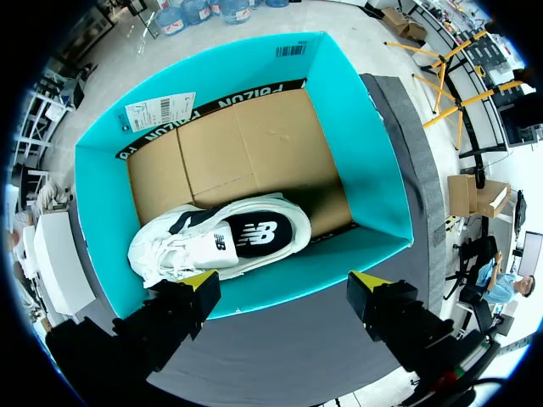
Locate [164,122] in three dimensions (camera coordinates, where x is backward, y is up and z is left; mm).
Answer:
(-226, 147, 204)

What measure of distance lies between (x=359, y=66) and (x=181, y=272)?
69.43 inches

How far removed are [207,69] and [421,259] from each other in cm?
56.5

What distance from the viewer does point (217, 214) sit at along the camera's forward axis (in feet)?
0.601

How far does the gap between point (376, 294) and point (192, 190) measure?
0.302 meters

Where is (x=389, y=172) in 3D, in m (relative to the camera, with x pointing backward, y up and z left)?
(-0.169, 0.040, -0.115)

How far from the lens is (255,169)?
11.35 inches

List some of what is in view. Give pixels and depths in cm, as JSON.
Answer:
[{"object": "white paper tag", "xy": [159, 111], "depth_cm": 19.0}]

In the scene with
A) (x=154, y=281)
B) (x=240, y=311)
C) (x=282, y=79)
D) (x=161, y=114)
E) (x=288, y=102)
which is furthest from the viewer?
(x=288, y=102)

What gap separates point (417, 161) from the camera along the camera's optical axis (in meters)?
0.323

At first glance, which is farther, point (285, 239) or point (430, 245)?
point (430, 245)

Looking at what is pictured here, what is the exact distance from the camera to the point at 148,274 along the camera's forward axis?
0.172 meters

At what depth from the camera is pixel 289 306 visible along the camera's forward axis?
1.021ft

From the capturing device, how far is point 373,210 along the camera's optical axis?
22.8 cm

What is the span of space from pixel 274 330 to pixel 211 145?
0.382 meters

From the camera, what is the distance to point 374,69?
1082mm

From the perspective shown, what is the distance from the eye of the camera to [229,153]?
0.283 meters

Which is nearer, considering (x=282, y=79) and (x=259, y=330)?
(x=282, y=79)
